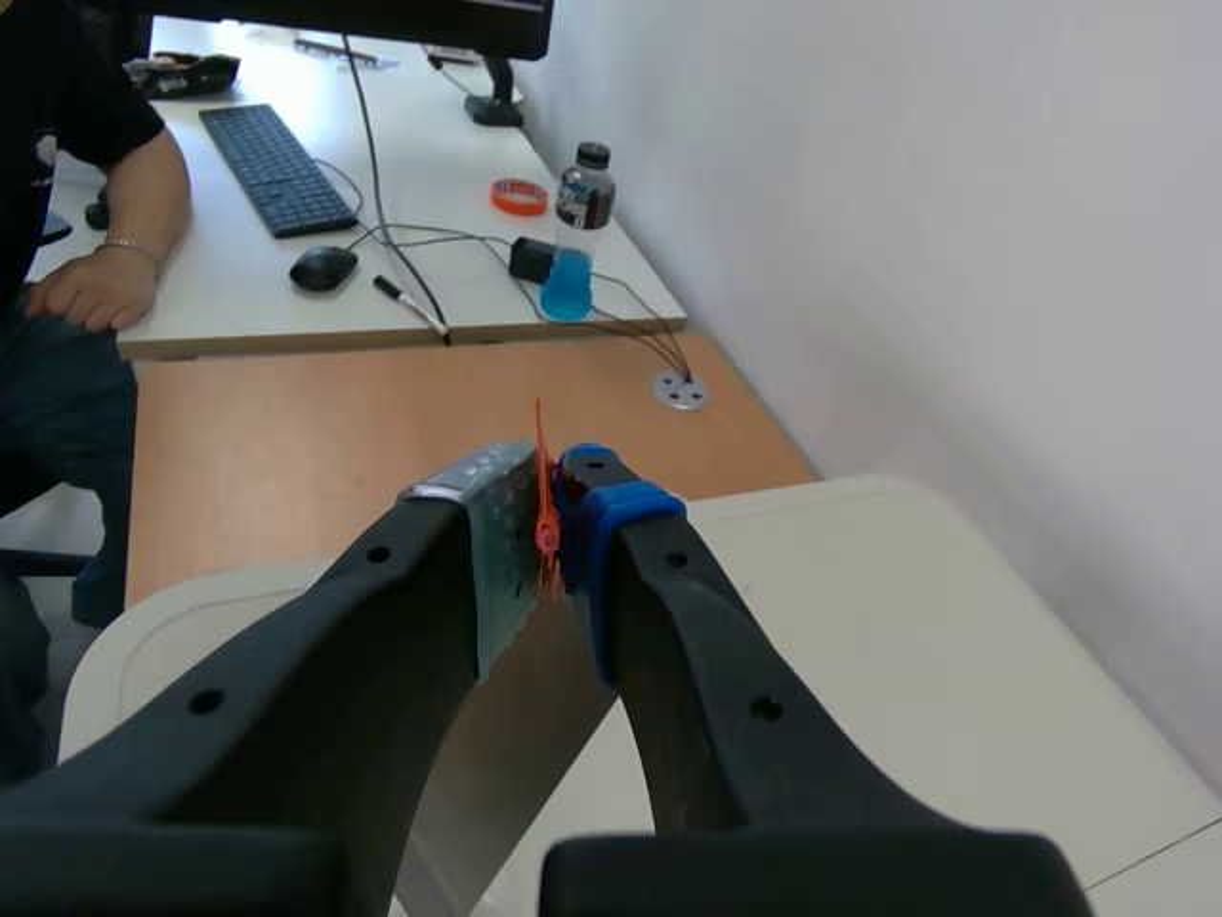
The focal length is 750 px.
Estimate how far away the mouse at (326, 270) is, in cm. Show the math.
Actual span: about 7.5 cm
Opposite edges: (291, 270), (356, 270)
Span in pixels = 356 - 291 = 65 px
Distance = focal length * actual span / span in pixels = 750 * 7.5 / 65 = 86.5 cm
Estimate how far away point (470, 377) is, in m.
0.87
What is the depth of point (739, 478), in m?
0.84
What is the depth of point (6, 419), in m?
0.91
